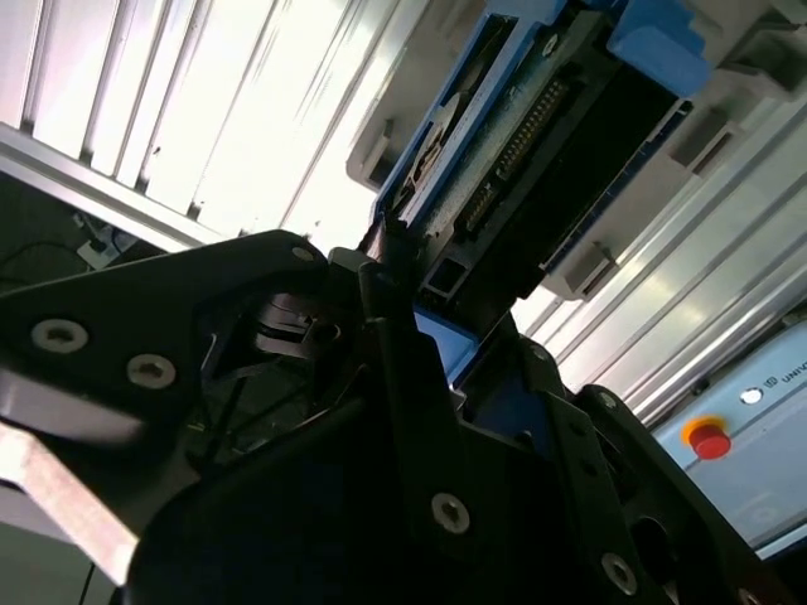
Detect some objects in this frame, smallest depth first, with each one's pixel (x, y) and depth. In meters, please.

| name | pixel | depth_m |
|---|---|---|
| red emergency stop button | [709, 441] | 0.412 |
| light blue control box | [759, 487] | 0.471 |

